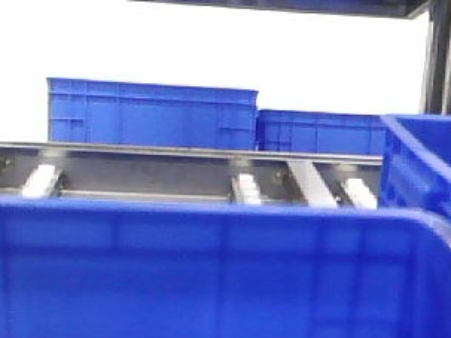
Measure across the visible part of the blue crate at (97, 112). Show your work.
Actual size ≈ 35.9 cm
Edge pixels: (49, 109), (254, 121)
Size in pixels = √((254 − 49)² + (121 − 109)²) = 205 px
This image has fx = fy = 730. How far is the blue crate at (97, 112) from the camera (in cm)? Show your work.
Depth = focal length × actual size / size in pixels = 730 × 35.9 / 205 = 127.8 cm
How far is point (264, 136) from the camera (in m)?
1.513
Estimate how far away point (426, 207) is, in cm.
58.6
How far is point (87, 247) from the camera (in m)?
0.451
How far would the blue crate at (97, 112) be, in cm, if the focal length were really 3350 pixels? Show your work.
Depth = focal length × actual size / size in pixels = 3350 × 35.9 / 205 = 586.7 cm
